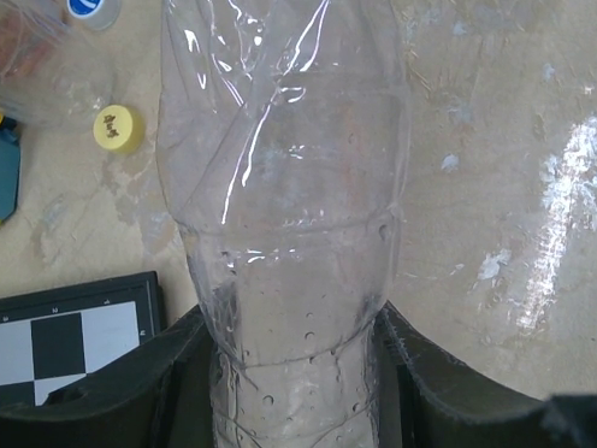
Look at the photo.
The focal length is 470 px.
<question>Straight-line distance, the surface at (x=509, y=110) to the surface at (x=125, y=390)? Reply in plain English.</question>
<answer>My estimate is 23.7 centimetres.</answer>
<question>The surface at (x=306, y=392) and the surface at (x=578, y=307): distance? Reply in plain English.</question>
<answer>I'd say 19.3 centimetres.</answer>
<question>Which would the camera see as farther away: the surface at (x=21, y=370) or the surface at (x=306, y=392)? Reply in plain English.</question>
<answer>The surface at (x=21, y=370), it's more distant.</answer>
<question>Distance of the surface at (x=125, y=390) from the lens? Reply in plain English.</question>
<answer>I'd say 7.6 centimetres.</answer>
